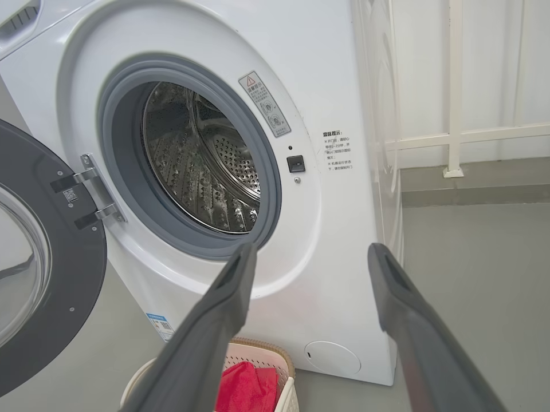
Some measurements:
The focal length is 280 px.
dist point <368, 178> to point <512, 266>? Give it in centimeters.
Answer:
Straight line: 67.3 centimeters.
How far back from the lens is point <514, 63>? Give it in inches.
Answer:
Maybe 31.8 inches.
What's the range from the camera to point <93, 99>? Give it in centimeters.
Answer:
It's about 46.5 centimeters away.
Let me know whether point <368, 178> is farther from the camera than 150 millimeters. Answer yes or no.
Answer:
yes
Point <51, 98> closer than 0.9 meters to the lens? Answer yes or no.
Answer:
yes
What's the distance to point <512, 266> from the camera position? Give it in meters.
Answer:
I'd say 0.684 meters.
